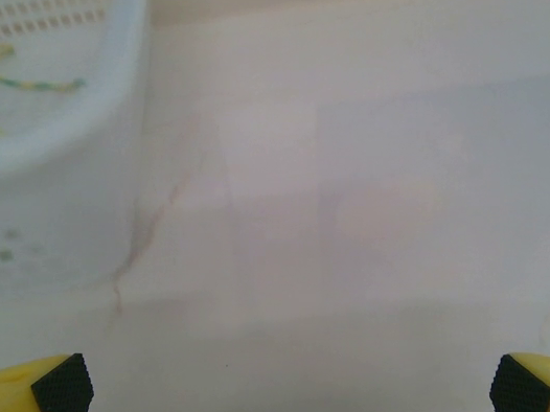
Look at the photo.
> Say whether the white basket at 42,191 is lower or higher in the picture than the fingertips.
higher
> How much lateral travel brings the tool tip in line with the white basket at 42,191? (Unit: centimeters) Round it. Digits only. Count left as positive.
+8
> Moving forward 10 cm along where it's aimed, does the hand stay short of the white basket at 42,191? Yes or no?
no
